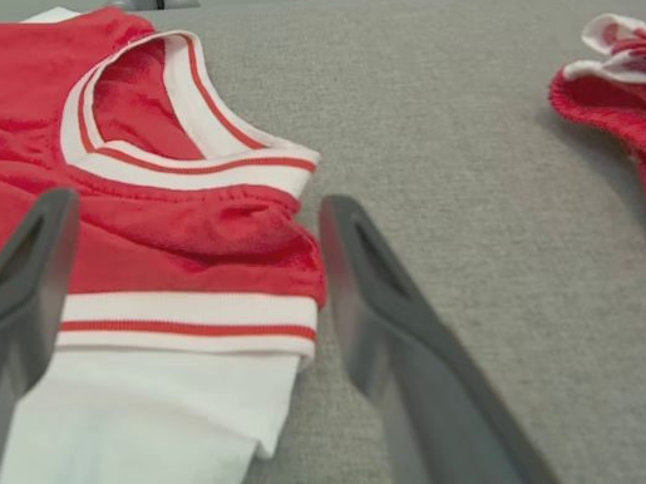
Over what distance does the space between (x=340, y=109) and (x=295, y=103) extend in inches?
0.81

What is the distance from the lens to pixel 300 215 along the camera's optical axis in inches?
8.68

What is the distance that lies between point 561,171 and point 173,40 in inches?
7.27

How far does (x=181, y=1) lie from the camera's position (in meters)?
0.63

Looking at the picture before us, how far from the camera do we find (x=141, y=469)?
0.14m

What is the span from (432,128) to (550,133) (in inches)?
1.81

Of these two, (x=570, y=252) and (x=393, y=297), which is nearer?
(x=393, y=297)

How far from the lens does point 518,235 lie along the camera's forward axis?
226mm

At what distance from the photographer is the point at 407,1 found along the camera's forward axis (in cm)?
37.5

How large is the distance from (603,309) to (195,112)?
0.17 m

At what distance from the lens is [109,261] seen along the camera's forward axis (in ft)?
0.57

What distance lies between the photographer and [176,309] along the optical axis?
0.572ft

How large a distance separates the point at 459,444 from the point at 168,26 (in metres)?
0.33

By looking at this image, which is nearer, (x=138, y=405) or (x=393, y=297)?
(x=393, y=297)

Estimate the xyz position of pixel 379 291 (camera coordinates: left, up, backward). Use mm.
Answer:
(-7, -6, -89)

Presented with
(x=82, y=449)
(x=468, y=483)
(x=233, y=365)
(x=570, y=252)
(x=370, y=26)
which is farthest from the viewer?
(x=370, y=26)

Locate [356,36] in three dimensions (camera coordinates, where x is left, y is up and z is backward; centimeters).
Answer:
(-1.8, 11.0, -32.8)

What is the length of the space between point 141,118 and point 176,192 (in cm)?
8.2

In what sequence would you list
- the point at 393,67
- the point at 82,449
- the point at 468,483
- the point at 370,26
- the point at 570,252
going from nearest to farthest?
the point at 468,483, the point at 82,449, the point at 570,252, the point at 393,67, the point at 370,26

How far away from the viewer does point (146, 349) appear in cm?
16.9

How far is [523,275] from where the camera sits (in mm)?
214

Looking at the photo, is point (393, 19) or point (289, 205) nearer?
point (289, 205)

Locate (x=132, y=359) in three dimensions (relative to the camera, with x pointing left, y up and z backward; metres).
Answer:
(0.052, -0.032, -0.167)
